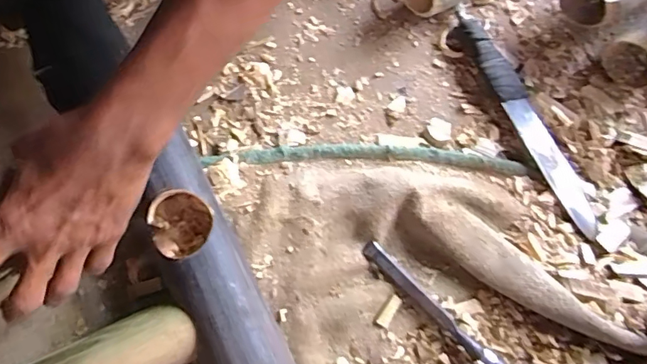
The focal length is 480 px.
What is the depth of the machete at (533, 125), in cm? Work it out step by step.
Opposite edges: (457, 7), (598, 233)
True span ≈ 29.0 cm
Span in the image = √((598 − 457)² + (233 − 7)²) = 266 px
Distance from the camera = focal length × true span / span in the image = 480 × 29.0 / 266 = 52.3 cm
